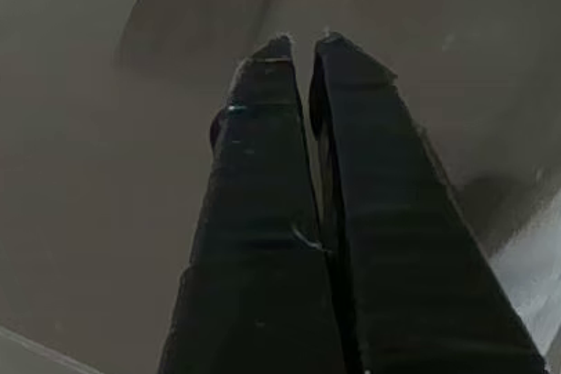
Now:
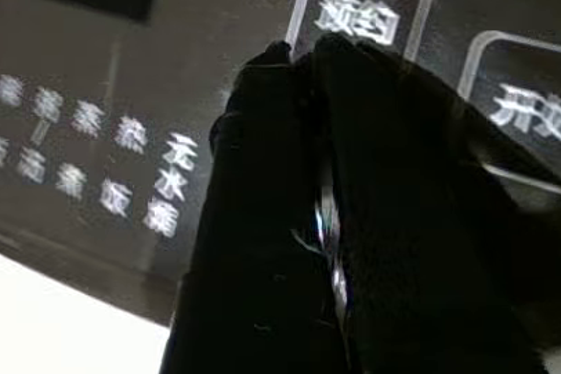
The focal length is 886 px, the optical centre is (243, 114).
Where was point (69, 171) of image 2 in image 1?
out of view
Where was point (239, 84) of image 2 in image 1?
on the gripper
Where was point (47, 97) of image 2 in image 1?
out of view
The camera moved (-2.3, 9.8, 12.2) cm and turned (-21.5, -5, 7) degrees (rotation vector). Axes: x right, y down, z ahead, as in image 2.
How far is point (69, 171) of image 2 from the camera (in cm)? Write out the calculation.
In image 1: out of view, so can't triangulate
Depth by eye ~ 15.1 cm
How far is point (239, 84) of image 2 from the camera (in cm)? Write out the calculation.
In image 1: it moves with the camera, so can't triangulate
Depth by eye ~ 13.4 cm
